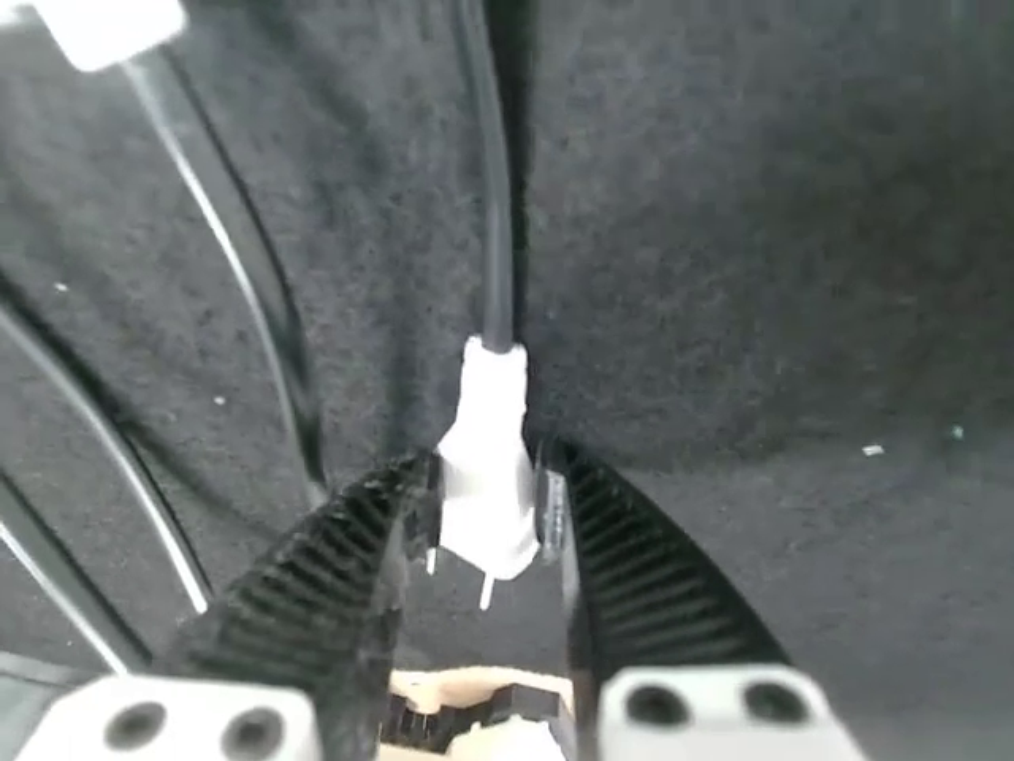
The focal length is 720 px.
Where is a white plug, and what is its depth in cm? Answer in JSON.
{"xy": [487, 522], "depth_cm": 12.5}
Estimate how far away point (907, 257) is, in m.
0.091
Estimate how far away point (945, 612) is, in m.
0.145
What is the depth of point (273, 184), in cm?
9.4
